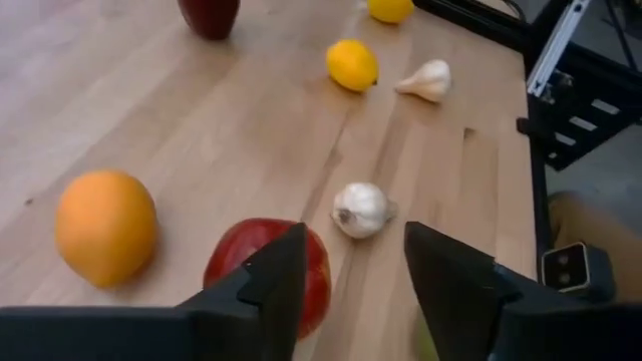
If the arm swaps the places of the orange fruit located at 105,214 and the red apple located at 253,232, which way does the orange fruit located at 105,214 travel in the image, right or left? right
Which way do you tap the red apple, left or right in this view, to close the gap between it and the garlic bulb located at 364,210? right
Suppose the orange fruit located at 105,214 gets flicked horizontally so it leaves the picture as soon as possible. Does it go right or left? left
